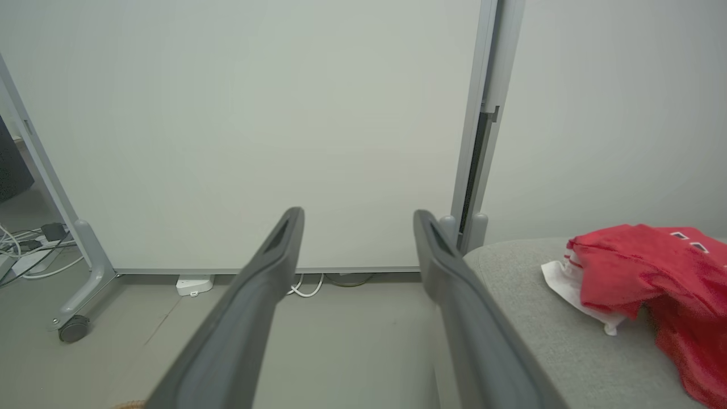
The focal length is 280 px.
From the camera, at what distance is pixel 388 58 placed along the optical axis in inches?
20.54

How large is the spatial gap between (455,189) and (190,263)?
0.74 metres

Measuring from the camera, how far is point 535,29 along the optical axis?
1.628ft

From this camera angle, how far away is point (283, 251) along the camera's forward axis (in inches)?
3.30

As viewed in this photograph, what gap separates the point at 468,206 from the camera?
2.284 ft

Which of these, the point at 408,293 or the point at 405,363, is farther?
the point at 408,293

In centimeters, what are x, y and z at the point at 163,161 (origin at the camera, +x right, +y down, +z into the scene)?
(-44.9, -9.8, 62.3)

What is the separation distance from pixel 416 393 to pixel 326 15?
74.8 centimetres

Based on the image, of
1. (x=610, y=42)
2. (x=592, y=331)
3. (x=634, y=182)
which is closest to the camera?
(x=592, y=331)

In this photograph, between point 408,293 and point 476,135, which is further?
point 408,293

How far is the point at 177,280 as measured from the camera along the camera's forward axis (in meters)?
0.84

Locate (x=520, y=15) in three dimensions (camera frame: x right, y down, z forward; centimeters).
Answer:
(29.0, -34.3, 48.5)

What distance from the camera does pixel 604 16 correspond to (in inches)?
18.88

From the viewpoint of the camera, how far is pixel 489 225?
2.345 ft

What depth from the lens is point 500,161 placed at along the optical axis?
24.67 inches

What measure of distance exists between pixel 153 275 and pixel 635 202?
54.82 inches

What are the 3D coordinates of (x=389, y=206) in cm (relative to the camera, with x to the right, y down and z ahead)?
(7.0, 0.6, 67.8)

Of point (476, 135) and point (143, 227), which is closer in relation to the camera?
point (476, 135)

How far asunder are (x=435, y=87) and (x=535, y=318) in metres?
0.44

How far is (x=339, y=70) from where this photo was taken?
533mm

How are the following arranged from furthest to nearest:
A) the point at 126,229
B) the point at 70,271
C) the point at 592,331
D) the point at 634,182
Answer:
the point at 70,271, the point at 126,229, the point at 634,182, the point at 592,331

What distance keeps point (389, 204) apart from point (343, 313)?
318 mm

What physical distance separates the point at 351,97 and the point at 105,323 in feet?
2.81
